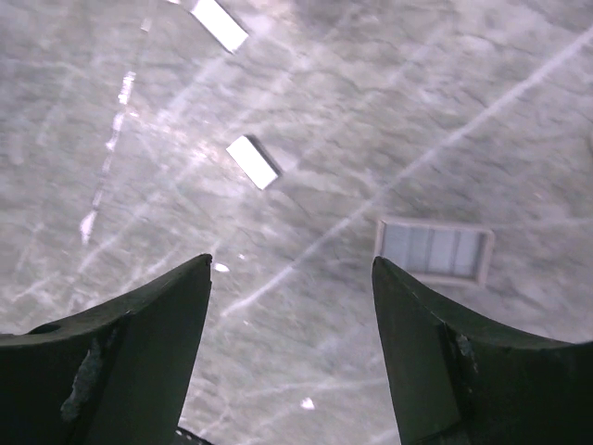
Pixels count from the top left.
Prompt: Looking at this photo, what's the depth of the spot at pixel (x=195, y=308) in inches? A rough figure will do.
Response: 5 inches or so.

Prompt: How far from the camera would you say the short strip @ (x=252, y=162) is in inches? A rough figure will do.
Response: Close to 8 inches.

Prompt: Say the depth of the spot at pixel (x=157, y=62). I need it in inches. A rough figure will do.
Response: Looks like 7 inches.

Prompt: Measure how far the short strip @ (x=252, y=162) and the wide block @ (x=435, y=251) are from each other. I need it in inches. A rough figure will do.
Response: Estimated: 4 inches.

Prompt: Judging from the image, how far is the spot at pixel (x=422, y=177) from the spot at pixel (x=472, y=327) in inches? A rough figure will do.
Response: It's about 5 inches.

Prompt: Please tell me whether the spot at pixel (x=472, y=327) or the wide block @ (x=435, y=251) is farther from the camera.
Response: I'd go with the wide block @ (x=435, y=251).

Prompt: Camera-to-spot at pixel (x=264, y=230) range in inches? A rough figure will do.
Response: I'd say 8 inches.

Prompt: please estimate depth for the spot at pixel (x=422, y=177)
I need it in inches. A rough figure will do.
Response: It's about 7 inches away.

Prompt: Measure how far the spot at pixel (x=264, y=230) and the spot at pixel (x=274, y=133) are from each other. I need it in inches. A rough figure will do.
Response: roughly 2 inches

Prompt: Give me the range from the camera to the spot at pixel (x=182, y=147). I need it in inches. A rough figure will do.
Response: 8 inches, roughly.

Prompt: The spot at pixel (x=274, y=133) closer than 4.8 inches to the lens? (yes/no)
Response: No.

